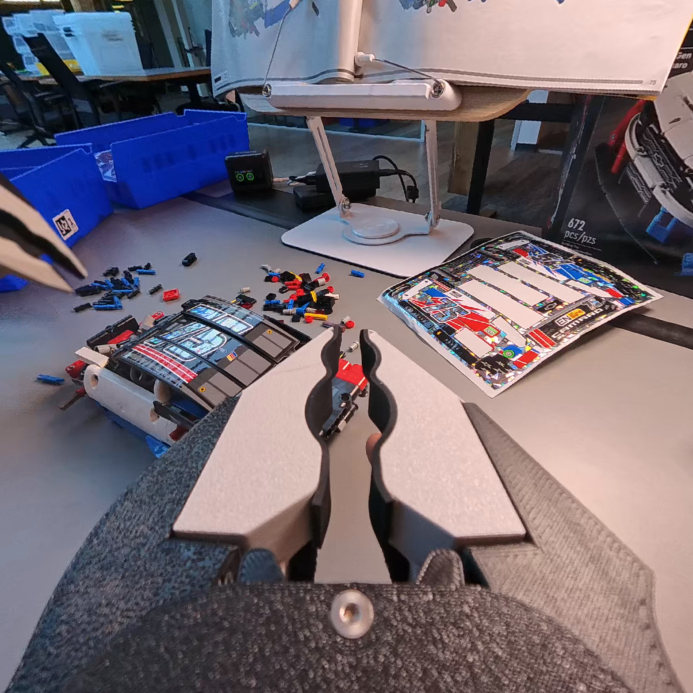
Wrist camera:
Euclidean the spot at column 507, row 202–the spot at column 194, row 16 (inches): 206.2
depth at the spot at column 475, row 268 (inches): 14.5
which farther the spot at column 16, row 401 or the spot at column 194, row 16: spot at column 194, row 16
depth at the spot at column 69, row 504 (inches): 8.6
